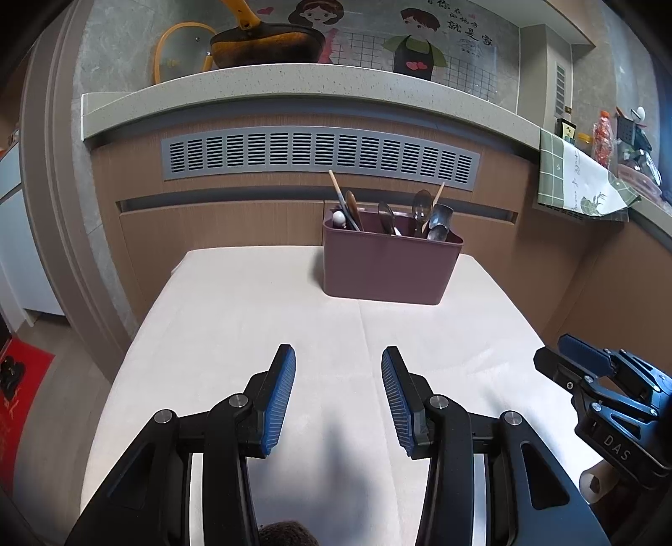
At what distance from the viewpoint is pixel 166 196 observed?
39.5cm

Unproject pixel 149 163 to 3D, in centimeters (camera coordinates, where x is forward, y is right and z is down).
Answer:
(34.6, -34.8, -22.3)

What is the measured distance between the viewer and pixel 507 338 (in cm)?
31.3

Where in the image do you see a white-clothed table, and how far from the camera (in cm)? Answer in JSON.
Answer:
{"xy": [252, 319], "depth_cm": 31.6}

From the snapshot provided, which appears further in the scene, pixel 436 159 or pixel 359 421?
pixel 436 159

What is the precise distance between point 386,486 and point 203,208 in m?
0.492

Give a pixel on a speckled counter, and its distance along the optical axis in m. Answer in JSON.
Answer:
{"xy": [294, 90], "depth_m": 0.304}

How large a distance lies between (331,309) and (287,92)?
0.331 m

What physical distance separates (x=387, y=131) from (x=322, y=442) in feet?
1.461

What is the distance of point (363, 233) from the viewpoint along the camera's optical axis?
306 mm

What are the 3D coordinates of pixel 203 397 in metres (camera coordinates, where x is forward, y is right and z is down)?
(0.217, -0.134, 0.114)

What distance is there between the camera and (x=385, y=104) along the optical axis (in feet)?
1.129

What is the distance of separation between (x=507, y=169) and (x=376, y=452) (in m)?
0.554

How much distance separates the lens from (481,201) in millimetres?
456

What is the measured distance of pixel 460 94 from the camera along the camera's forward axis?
31.3 centimetres

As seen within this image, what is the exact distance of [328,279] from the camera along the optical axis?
0.354 m

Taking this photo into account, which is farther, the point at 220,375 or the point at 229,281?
the point at 229,281

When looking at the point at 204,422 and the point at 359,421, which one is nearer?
the point at 204,422

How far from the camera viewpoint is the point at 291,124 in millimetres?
355
